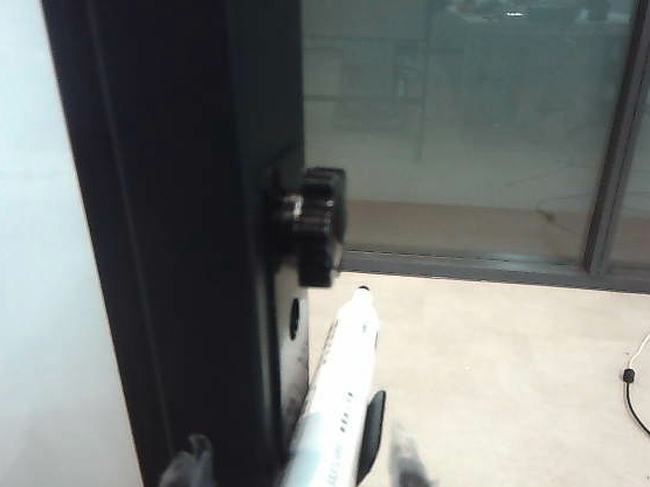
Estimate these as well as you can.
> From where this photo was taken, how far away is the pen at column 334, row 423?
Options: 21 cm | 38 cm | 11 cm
11 cm
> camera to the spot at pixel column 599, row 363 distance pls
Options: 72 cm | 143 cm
143 cm
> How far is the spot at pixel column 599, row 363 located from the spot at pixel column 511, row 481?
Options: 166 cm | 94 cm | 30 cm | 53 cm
53 cm
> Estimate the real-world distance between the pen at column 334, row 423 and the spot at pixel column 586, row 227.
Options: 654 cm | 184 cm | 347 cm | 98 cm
184 cm
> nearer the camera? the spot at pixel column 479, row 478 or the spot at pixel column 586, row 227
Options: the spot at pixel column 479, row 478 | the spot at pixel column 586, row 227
the spot at pixel column 479, row 478
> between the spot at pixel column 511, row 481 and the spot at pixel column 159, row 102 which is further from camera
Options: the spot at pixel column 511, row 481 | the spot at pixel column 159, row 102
the spot at pixel column 511, row 481
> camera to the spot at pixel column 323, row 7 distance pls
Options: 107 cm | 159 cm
159 cm
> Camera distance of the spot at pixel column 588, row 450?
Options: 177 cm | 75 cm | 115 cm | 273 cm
115 cm
